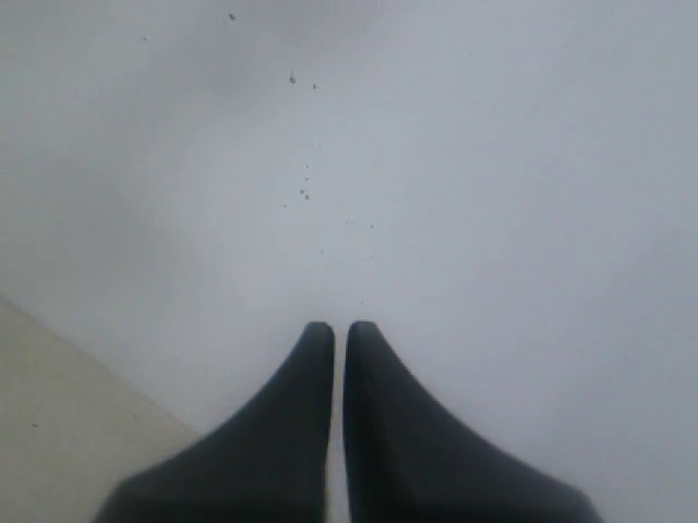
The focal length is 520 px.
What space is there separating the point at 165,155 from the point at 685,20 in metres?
0.60

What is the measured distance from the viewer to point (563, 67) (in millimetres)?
595

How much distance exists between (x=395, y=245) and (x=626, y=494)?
1.834ft

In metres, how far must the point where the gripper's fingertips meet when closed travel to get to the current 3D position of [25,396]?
0.50

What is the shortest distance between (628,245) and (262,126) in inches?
19.33

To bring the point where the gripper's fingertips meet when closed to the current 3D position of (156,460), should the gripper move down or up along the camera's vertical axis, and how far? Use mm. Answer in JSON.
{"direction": "down", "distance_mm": 215}

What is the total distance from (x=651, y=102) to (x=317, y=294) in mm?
460

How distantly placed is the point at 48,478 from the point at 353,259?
38.6cm

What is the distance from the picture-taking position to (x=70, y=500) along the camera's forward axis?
44.5cm

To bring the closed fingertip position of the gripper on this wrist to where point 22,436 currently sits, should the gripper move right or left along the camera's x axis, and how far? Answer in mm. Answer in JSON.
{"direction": "left", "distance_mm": 278}

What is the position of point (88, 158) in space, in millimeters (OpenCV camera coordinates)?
(-281, -89, 590)

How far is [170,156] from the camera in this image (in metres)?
0.60

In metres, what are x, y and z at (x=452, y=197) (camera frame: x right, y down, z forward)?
(0.136, -0.050, 0.647)

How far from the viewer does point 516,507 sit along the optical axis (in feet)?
0.17

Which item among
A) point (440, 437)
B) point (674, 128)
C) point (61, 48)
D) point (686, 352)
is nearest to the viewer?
point (440, 437)

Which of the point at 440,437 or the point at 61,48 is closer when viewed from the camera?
the point at 440,437

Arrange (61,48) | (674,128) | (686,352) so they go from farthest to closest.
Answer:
(686,352), (674,128), (61,48)

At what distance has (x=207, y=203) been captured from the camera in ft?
2.05

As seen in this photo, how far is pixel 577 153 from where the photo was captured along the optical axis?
0.63 meters

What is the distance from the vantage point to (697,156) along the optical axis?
653 mm

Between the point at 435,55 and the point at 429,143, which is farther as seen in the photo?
the point at 429,143

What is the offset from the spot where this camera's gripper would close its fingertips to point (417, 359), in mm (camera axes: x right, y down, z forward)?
(102, 135, 589)

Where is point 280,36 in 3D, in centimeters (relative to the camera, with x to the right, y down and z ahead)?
(-6.5, -21.8, 56.9)

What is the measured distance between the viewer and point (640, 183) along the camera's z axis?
660 mm

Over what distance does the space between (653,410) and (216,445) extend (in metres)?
0.89

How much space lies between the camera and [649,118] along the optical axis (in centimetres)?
62.9

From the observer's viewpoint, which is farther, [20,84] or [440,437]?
[20,84]
